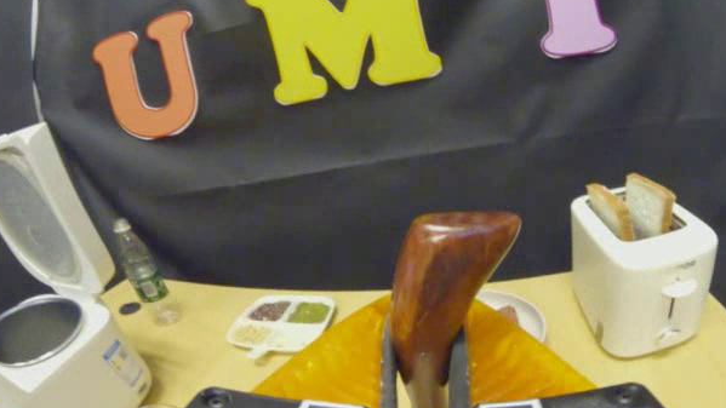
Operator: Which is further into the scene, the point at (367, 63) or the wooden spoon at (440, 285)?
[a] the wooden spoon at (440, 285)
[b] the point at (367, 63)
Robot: [b]
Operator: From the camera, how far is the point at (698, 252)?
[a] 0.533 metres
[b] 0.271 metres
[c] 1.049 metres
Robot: [b]
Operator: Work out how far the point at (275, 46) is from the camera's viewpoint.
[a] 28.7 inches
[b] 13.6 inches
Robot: [a]
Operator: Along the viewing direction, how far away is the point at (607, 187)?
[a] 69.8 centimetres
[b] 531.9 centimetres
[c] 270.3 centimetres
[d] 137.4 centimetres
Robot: [a]
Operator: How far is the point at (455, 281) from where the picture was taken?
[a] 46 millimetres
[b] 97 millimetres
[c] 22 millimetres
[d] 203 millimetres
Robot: [b]
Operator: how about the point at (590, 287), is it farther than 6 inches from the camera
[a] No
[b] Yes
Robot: [b]
